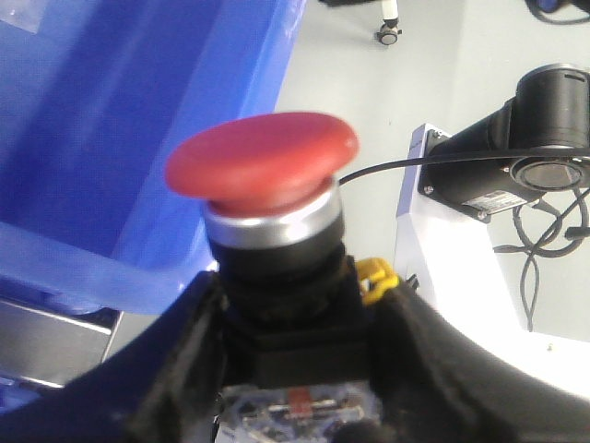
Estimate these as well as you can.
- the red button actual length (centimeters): 4
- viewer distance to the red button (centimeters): 8
